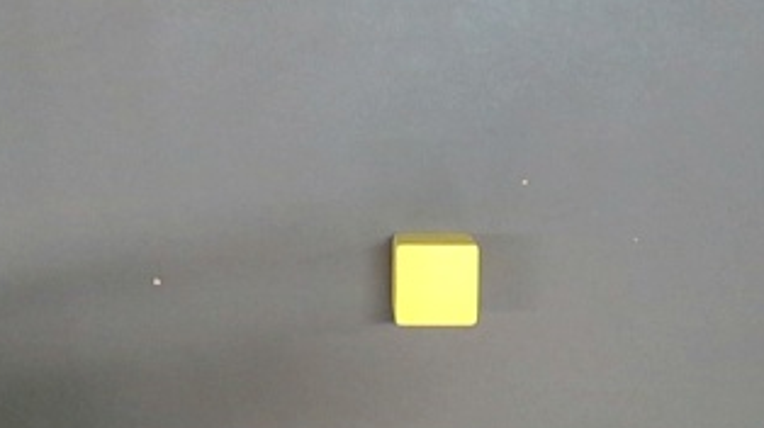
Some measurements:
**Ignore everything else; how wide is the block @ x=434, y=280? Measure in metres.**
0.054 m

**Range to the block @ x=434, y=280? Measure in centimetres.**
57.2 cm

